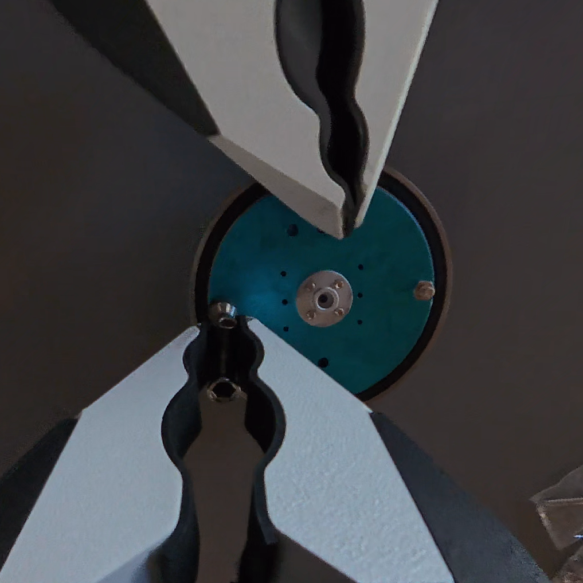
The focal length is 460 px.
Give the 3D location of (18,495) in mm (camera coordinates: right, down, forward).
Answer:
(-46, 34, 68)

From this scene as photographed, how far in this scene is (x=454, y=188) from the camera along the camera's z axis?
199mm

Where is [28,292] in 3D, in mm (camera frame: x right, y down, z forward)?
(-106, 1, 174)

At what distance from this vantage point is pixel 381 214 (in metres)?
0.17

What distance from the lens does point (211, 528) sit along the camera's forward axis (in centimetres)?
20.7

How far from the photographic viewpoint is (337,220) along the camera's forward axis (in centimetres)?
14.7

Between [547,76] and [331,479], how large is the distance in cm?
18.0

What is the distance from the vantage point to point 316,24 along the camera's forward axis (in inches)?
5.99

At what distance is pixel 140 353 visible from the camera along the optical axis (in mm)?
187

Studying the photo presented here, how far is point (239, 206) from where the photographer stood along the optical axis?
6.43 inches

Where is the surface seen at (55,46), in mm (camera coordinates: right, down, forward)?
(-82, -81, 164)

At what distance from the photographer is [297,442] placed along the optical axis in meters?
0.09

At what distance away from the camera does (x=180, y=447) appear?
3.85 inches
